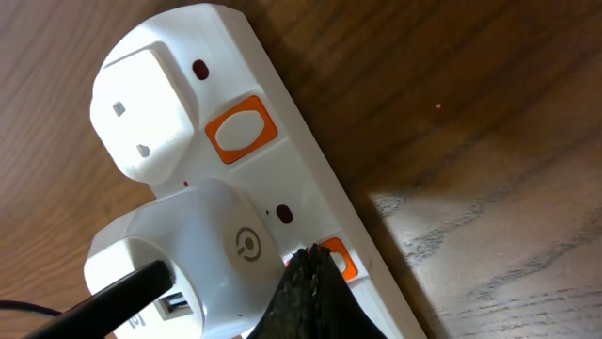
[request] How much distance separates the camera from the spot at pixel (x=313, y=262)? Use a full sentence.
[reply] The estimated depth of the spot at pixel (x=313, y=262) from the camera is 9 centimetres.
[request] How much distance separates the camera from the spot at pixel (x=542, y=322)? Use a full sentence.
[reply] The estimated depth of the spot at pixel (x=542, y=322) from the camera is 10 centimetres.
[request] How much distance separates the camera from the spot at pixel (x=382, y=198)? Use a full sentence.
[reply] The estimated depth of the spot at pixel (x=382, y=198) from the camera is 11 centimetres.
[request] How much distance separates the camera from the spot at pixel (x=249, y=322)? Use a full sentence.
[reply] The estimated depth of the spot at pixel (x=249, y=322) from the camera is 8 centimetres.
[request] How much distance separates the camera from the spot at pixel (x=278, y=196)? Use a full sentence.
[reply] The estimated depth of the spot at pixel (x=278, y=196) from the camera is 10 centimetres.
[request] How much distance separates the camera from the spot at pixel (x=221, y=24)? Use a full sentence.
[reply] The estimated depth of the spot at pixel (x=221, y=24) from the camera is 10 centimetres.
